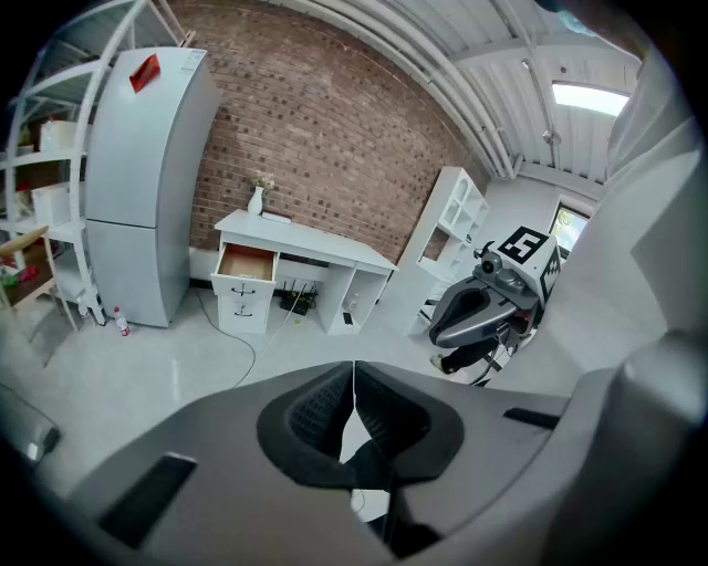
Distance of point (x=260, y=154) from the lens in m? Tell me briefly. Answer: About 1.07 meters from the camera.
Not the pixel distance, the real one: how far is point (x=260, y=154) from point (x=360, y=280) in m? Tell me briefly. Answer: Approximately 1.50 meters.
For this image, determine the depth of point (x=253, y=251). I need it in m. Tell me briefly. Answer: Roughly 1.04 meters.
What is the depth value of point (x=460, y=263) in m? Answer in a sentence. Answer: It's 2.62 meters away.
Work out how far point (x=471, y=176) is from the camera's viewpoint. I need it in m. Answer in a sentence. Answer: I'd estimate 2.20 meters.
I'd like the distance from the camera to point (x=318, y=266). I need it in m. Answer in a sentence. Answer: Point (x=318, y=266) sits about 1.71 meters away.
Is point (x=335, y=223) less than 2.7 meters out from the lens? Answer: Yep.
